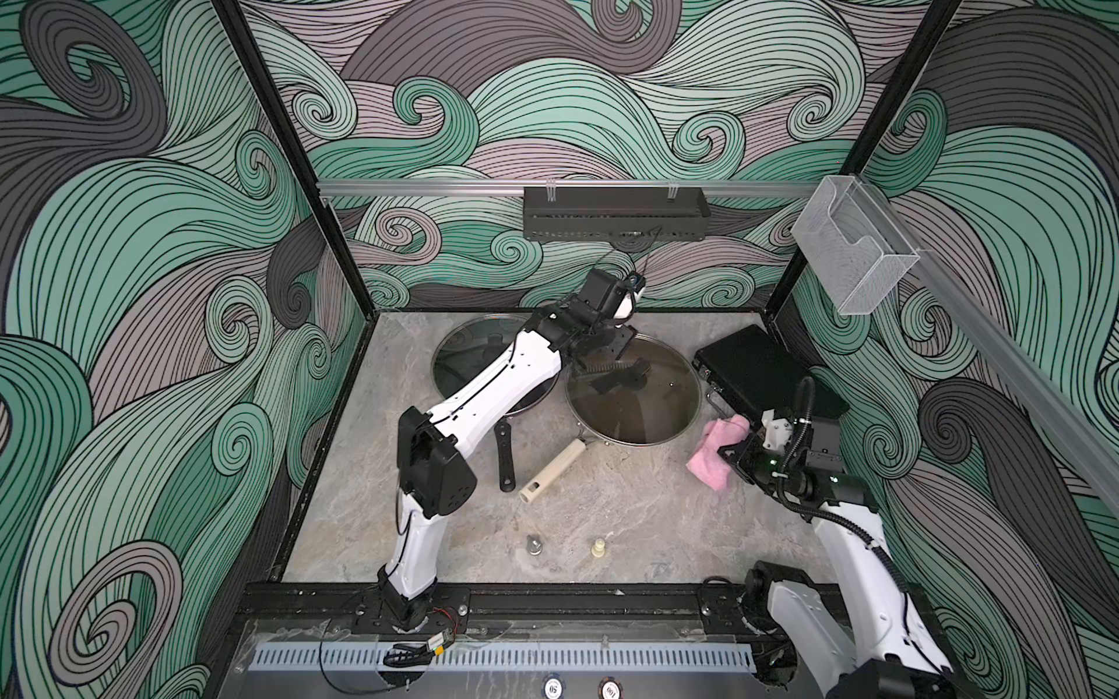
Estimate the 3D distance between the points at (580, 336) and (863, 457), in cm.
77.1
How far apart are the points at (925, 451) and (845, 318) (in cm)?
32.6
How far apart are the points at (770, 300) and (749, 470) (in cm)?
70.6
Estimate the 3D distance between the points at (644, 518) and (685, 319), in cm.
59.3
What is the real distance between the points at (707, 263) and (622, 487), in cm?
64.9
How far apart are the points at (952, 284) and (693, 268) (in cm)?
56.3
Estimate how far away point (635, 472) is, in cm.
92.3
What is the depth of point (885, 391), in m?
0.87
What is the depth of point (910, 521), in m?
0.80
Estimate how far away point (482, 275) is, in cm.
120.3
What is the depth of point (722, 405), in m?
1.03
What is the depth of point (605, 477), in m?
0.92
